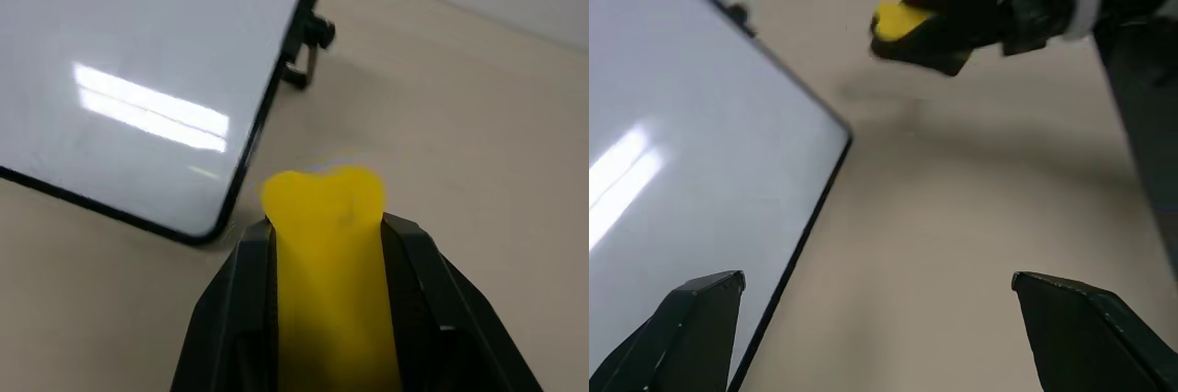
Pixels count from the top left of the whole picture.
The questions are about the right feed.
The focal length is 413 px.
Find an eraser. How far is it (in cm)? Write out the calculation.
Location: (899, 19)
Edge pixels: (874, 20), (926, 20)
Size in pixels = 926 − 874 = 52 px
Actual size ≈ 3.2 cm
Distance from the camera = focal length × actual size ÷ size in pixels = 413 × 3.2 ÷ 52 = 25.4 cm
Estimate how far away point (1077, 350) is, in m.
0.077
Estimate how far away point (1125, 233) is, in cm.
25.9
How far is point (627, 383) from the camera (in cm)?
5.9
